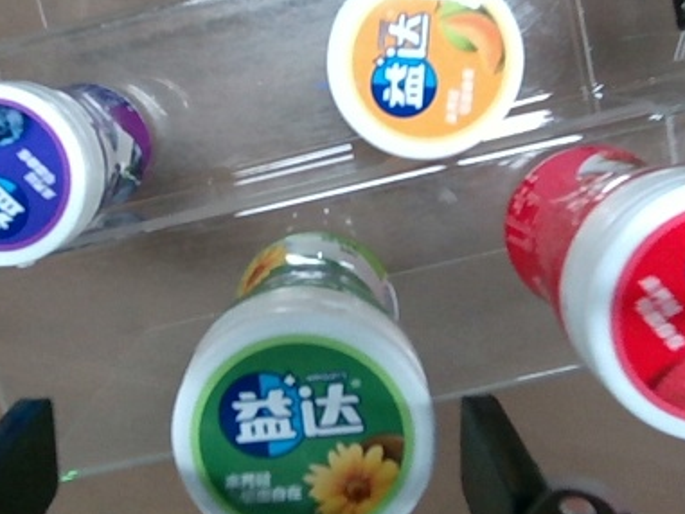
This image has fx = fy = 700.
(1) I need to line up with the green gum. How far sideways (metres)? Digits only. Use signs: + is right.
Solution: 0.009
